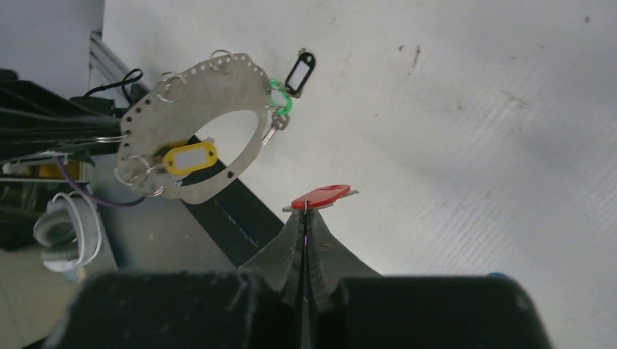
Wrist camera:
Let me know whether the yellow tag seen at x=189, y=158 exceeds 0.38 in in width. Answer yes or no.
Yes.

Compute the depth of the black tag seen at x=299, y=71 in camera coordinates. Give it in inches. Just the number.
13.3

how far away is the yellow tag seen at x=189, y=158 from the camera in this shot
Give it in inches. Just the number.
10.1

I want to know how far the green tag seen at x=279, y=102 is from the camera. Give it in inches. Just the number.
14.0

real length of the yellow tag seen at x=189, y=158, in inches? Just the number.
1.7

